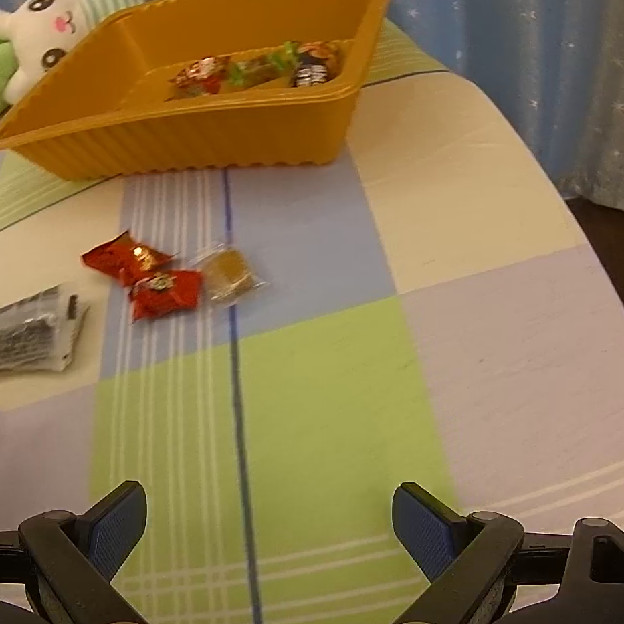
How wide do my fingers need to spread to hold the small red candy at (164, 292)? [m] 0.021 meters
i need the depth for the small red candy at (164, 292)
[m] 0.234 meters
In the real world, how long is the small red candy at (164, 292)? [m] 0.035 meters
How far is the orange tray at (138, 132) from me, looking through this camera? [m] 0.261 meters
